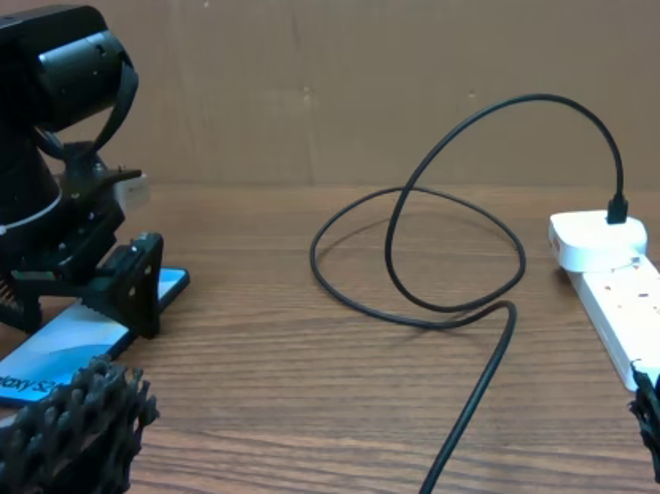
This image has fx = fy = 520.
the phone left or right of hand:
Left
